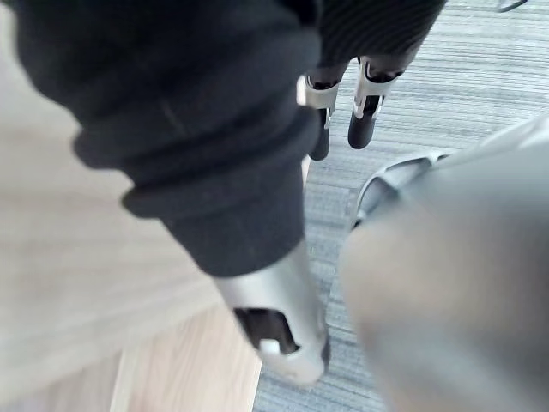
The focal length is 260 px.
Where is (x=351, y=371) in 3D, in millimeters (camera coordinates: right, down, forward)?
(175, 322, 538)

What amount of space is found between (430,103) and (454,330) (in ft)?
2.022

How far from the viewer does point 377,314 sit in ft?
0.310

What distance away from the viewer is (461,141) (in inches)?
20.78

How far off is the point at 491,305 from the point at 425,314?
0.018 m

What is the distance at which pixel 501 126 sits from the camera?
1.686 feet

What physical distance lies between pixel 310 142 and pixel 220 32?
26 mm

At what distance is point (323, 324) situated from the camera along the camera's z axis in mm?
79

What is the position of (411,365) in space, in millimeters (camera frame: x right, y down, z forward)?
(46, 48, 83)

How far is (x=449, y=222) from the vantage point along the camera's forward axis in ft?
0.275

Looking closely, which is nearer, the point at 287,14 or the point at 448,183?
the point at 287,14

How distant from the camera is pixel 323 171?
0.589 meters

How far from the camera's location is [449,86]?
53.9 cm

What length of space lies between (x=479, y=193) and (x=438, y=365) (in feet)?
0.176

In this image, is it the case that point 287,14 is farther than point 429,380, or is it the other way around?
point 429,380

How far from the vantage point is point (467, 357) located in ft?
0.228

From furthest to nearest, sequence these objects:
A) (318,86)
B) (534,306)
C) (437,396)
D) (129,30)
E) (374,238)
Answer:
(318,86)
(374,238)
(437,396)
(534,306)
(129,30)

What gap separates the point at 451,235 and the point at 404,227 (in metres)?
0.016

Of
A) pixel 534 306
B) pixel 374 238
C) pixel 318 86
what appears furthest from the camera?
pixel 318 86

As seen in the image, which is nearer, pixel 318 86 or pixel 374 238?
pixel 374 238

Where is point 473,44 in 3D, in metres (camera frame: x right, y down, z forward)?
(0.428, -0.356, 0.532)

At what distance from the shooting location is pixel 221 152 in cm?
4.7

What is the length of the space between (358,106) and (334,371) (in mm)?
554
